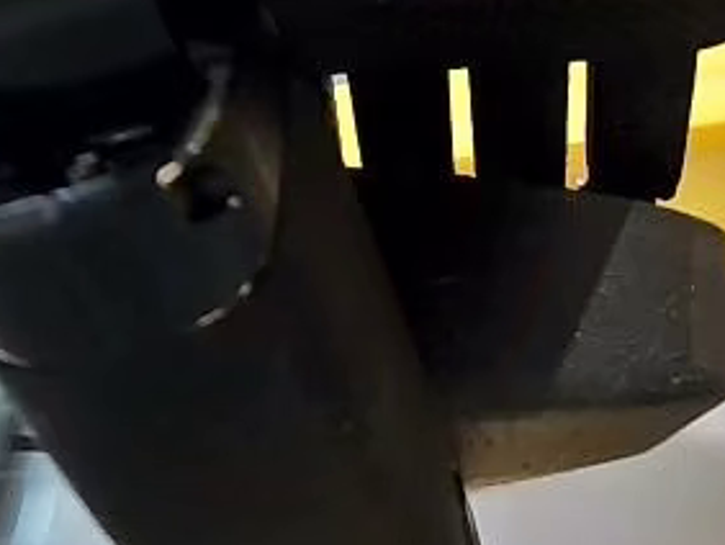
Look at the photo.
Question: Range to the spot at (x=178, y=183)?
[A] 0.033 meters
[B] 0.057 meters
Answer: B

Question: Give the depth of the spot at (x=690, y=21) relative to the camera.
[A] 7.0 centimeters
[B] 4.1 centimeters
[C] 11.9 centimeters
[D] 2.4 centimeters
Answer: A

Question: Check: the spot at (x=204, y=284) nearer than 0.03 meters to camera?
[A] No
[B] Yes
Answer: A

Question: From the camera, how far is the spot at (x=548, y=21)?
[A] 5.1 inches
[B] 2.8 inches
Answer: B

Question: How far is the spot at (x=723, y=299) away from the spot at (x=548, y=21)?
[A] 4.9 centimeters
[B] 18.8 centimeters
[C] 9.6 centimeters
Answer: A

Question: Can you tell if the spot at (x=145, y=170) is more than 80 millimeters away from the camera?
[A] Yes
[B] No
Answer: B

